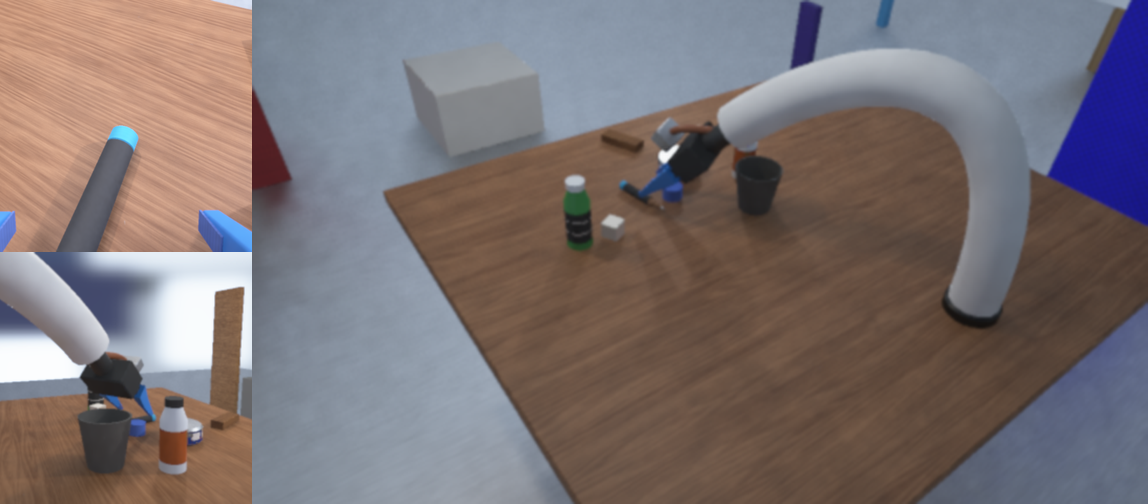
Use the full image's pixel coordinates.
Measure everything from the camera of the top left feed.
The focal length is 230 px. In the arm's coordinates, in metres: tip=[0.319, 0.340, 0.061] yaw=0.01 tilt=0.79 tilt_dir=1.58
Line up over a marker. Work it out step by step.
Marker: pixel (99, 194)
Going straight down, the gripper lands at: (107, 239)
Gap right in the image ~ -0.003 m
Gap up in the image ~ 0.019 m
Image right, in the arm's axes = (cos(yaw), sin(yaw)) = (cos(0.01), sin(0.01)) = (1.000, 0.010)
Image up, in the arm's axes = (-sin(yaw), cos(yaw)) = (-0.010, 1.000)
Move = gap right * image right + gap up * image up = -0.003 * (1.000, 0.010) + 0.019 * (-0.010, 1.000) = (-0.003, 0.019) m
Target = tip + move = (0.319, 0.340) + (-0.003, 0.019) = (0.316, 0.359) m
Length of the move = sqrt((-0.003)**2 + 0.019**2) = 0.019 m
Lined up already (within 0.02 m)? 0.019 < 0.02, so yes
